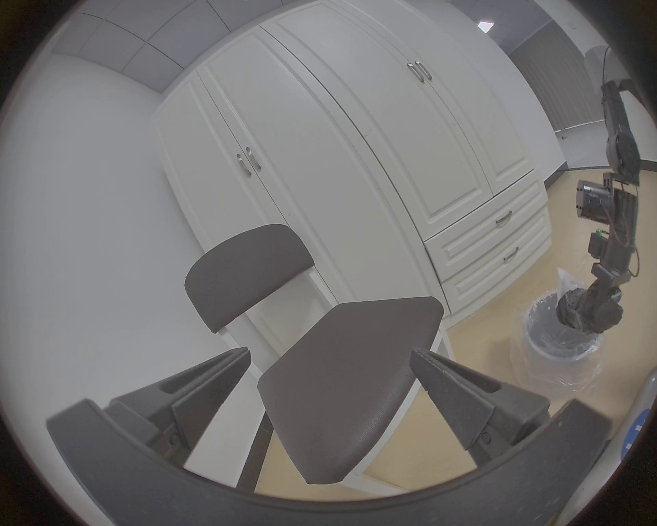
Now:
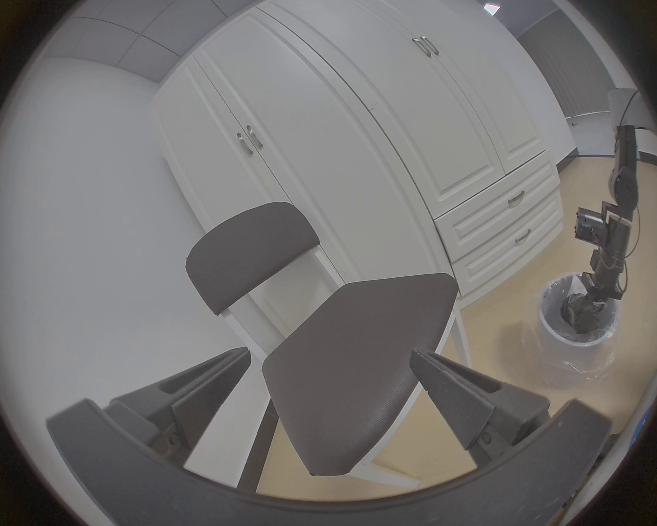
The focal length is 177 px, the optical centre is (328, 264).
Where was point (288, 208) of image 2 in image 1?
[285, 230]
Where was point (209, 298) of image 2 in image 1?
[207, 317]
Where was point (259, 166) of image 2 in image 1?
[257, 188]
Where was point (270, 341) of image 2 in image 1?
[266, 359]
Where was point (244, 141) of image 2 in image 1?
[243, 162]
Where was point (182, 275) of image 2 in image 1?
[180, 291]
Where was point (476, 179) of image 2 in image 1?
[464, 202]
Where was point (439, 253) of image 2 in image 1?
[429, 274]
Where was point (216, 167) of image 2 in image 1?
[215, 186]
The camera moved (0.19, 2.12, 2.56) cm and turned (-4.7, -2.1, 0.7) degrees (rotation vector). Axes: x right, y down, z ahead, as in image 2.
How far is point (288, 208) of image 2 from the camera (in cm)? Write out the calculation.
Same point in image 1: (285, 230)
Lens distortion: small
With the camera's turn undone = (285, 230) rotated by (4.7, 2.1, -0.7) degrees = (291, 216)
Parallax in y = 216 - 208 = 8 px, too small to triangulate
Depth ~ 55.0 cm
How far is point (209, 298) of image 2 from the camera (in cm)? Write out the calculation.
Same point in image 1: (207, 317)
Lens distortion: too large to triangulate
Depth ~ 39.3 cm
